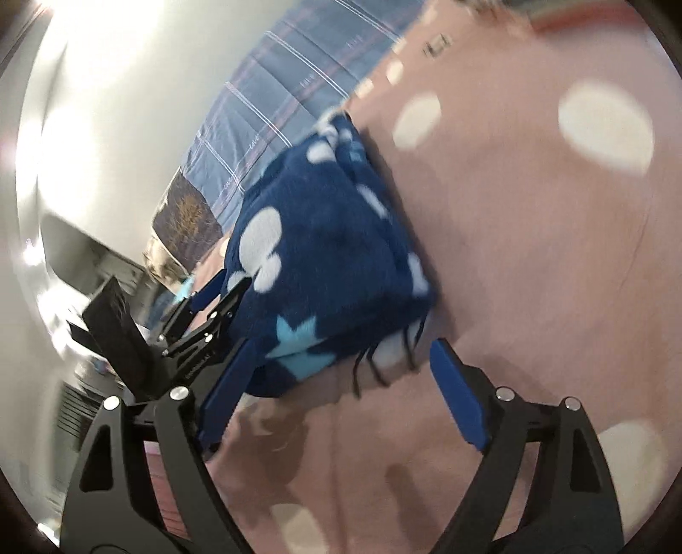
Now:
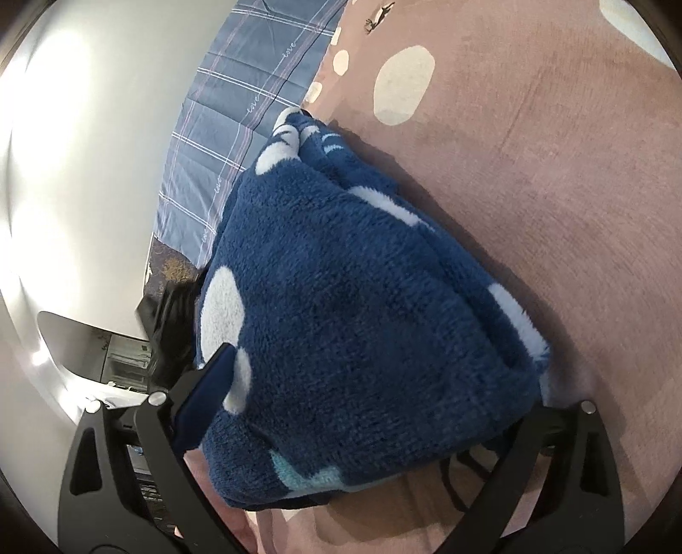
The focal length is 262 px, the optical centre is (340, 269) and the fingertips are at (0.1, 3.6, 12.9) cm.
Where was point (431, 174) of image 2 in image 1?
[407, 188]
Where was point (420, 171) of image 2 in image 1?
[403, 183]
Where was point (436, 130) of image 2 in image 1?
[420, 161]
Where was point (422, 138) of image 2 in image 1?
[411, 164]
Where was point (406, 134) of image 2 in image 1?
[404, 158]
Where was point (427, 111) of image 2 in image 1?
[420, 148]
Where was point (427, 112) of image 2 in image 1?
[420, 149]
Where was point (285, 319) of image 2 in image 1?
[308, 243]
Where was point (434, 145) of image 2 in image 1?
[416, 170]
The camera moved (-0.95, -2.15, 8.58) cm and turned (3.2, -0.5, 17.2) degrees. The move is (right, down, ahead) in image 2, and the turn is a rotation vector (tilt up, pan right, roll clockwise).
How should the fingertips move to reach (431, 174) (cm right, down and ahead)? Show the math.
Same point in image 1: (407, 188)
Lens distortion: too large to triangulate
Depth by eye ≈ 11.8 cm
Right of the camera ≈ 4.5 cm
Down from the camera ≈ -4.7 cm
From the fingertips = (right, down, depth) - fingertips = (4.5, -4.7, 11.8) - (0.1, 3.6, 12.9) = (4.4, -8.3, -1.1) cm
If I closed now, would that point be between the fingertips? no
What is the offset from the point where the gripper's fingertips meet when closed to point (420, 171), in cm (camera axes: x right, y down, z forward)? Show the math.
Same point in image 1: (403, 183)
Lens distortion: too large to triangulate
Depth by eye ≈ 12.6 cm
Right of the camera ≈ 4.2 cm
Down from the camera ≈ -5.2 cm
From the fingertips = (right, down, depth) - fingertips = (4.2, -5.2, 12.6) - (0.1, 3.6, 12.9) = (4.1, -8.8, -0.3) cm
If I closed now, would that point be between the fingertips? no
